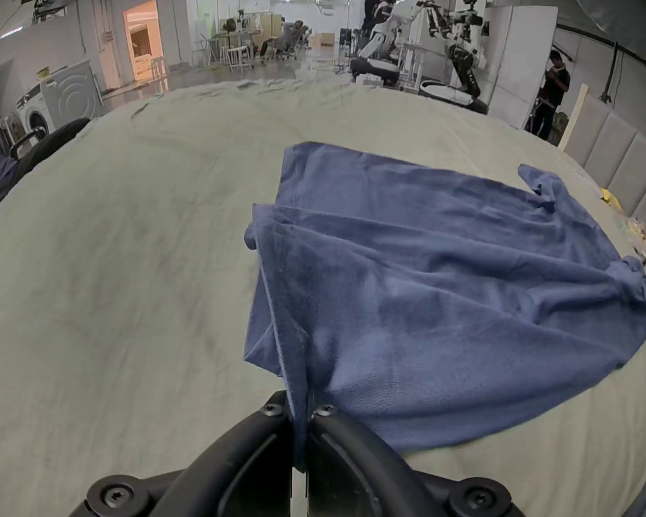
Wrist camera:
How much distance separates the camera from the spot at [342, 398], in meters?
That's 0.120 meters.
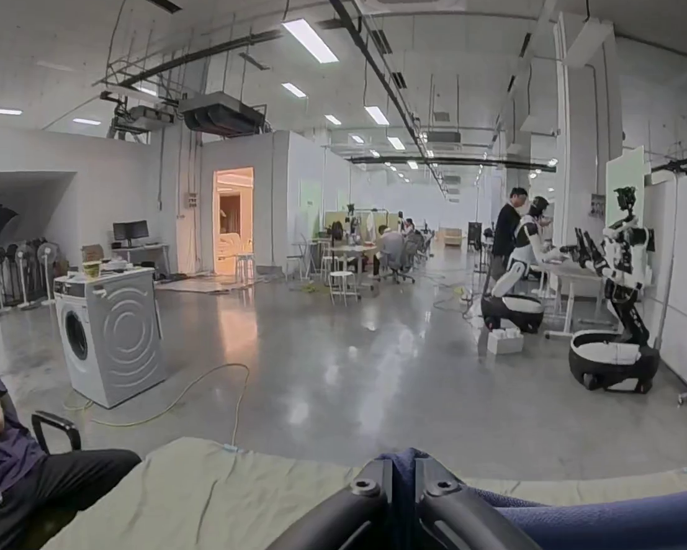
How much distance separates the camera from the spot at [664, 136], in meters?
That's 4.594 meters.
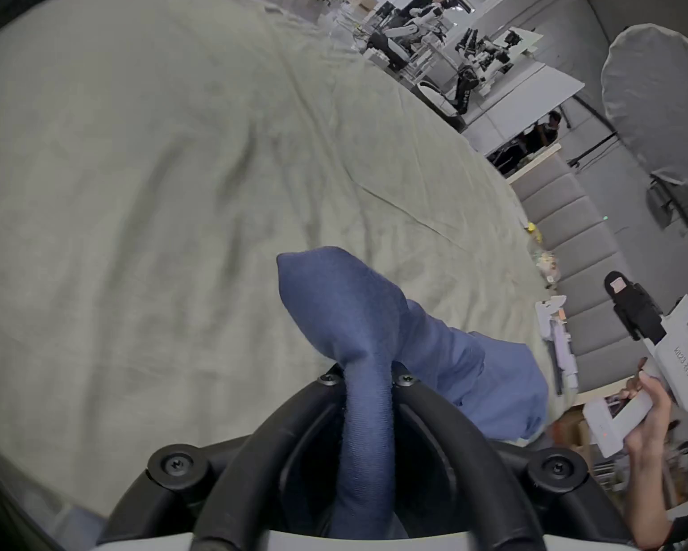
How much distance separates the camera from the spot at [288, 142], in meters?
That's 0.263 meters.
